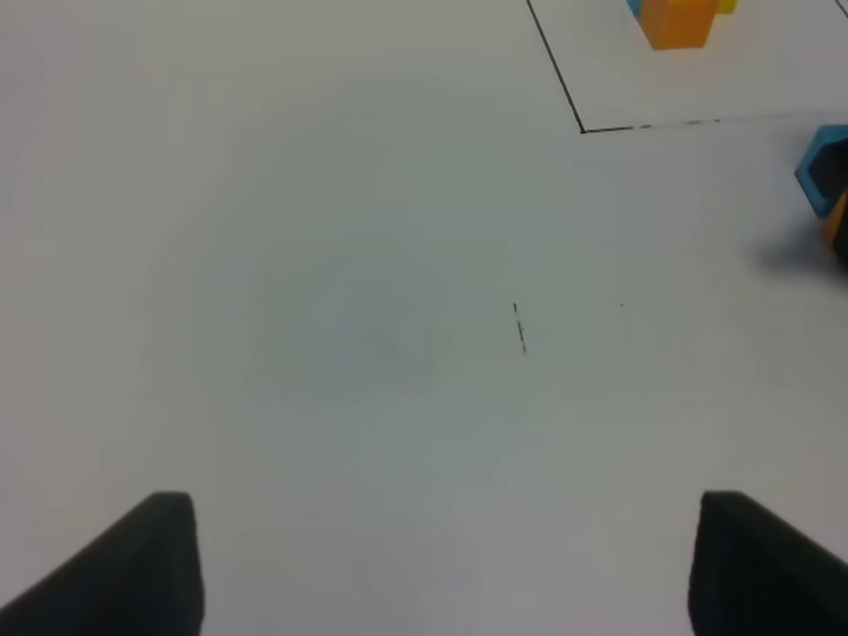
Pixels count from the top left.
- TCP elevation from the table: 23.6 cm
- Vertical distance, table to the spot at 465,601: 0.0 cm
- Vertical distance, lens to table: 35.4 cm
